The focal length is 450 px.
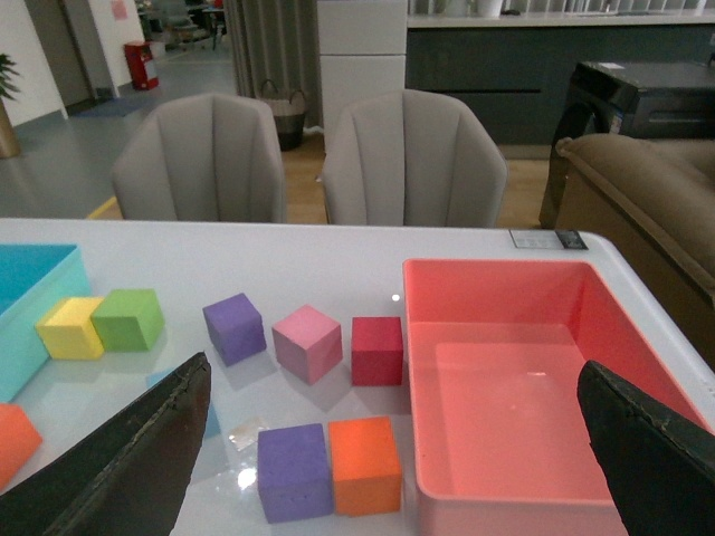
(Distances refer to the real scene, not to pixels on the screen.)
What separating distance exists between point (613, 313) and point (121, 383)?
607 millimetres

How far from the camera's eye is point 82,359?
0.587 m

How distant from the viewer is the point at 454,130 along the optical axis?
104.1 cm

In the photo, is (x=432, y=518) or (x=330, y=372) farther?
(x=330, y=372)

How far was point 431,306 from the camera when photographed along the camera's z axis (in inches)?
24.81

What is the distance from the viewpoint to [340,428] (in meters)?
0.427

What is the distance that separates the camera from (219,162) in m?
1.104

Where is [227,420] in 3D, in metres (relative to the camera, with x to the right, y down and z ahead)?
(-0.150, 0.170, 0.511)

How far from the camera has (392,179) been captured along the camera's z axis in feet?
3.488

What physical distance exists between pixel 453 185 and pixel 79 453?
1.067 meters

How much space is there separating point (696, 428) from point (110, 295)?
2.161 feet

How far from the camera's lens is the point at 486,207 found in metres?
1.047

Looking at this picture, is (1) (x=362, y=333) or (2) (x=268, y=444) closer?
(2) (x=268, y=444)

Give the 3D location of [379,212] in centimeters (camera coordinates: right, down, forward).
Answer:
(5.2, -14.7, 108.1)

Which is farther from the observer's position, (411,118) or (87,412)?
(411,118)

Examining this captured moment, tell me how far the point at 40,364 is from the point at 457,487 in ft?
1.760

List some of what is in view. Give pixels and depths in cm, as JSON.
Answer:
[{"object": "pink bin", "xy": [503, 279], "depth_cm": 60.1}]

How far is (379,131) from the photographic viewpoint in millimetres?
1031
